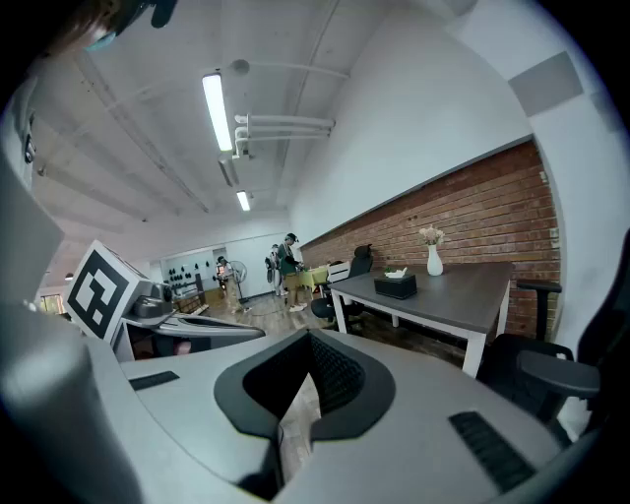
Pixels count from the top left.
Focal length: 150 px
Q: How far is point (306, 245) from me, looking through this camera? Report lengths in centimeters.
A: 454.2 cm
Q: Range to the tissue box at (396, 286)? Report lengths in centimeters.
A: 67.3 cm
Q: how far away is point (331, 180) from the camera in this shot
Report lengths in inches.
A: 85.3 in
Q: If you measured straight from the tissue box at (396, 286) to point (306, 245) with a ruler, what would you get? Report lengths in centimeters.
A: 394.5 cm
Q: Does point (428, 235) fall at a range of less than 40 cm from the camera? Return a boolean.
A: false
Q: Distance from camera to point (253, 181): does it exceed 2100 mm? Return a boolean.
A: true
